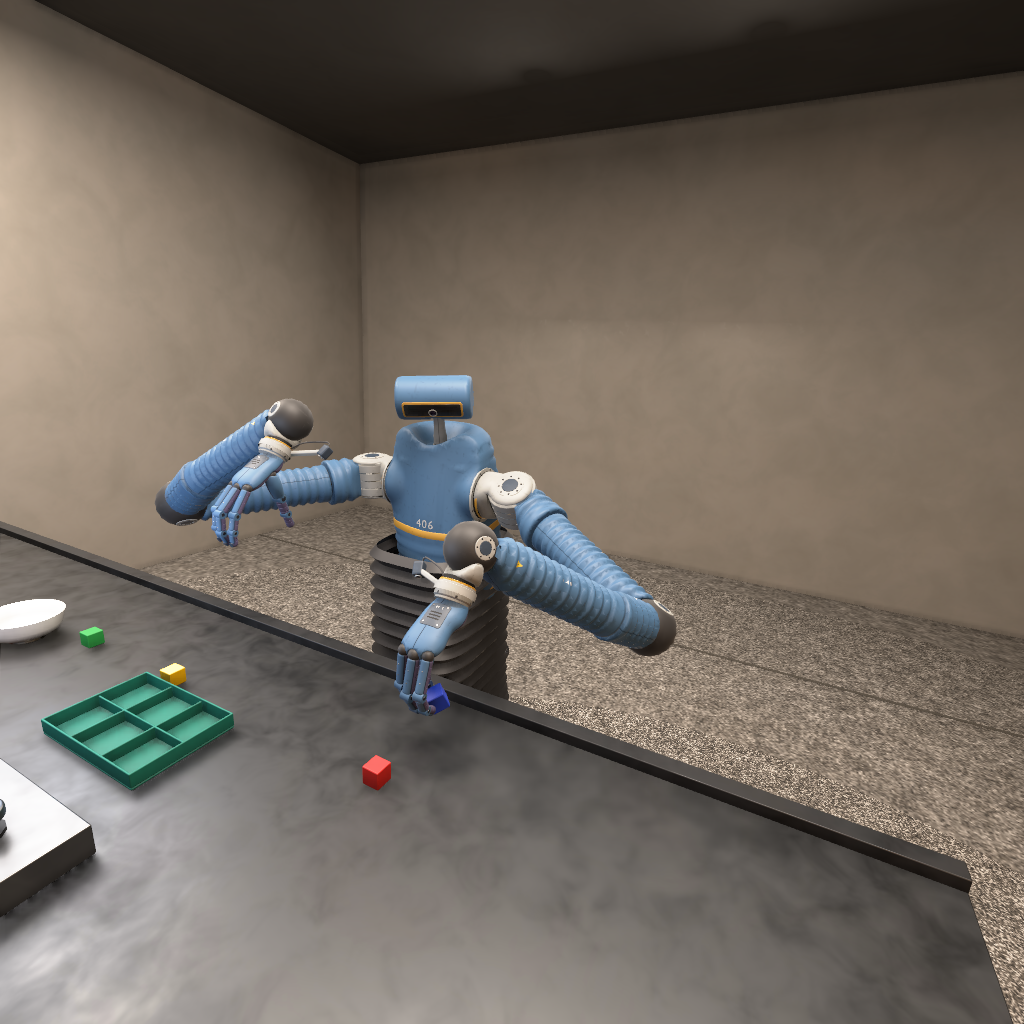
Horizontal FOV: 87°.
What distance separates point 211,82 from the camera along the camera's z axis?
3319mm

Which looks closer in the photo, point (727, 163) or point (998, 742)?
point (998, 742)

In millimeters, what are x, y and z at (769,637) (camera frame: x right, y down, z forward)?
(1468, 716, 3060)

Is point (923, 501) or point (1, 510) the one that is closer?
point (1, 510)

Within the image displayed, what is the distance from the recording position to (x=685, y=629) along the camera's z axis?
3.10m

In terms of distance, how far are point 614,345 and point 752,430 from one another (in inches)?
45.03

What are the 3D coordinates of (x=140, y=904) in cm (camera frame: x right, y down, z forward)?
(-38.7, 40.9, 55.9)

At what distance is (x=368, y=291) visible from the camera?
4.81m

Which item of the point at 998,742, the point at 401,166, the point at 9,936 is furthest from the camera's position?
the point at 401,166

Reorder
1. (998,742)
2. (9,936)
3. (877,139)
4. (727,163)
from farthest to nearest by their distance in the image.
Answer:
(727,163) → (877,139) → (998,742) → (9,936)

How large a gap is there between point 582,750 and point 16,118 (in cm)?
386.0

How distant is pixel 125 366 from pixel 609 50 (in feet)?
10.61

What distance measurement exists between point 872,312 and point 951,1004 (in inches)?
142.50

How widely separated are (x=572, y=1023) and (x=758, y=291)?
3.84m

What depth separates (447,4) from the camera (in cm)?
247.2

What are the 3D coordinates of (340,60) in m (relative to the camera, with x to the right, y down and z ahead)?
(-0.956, -2.516, 2.991)

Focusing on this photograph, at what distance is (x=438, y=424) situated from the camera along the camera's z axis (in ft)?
4.91

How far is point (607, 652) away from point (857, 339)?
2450 mm

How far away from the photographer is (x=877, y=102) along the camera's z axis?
300.5 centimetres

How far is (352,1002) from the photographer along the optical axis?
0.48 m

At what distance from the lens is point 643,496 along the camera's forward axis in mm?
4077

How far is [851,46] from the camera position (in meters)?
2.61

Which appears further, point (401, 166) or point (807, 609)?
point (401, 166)
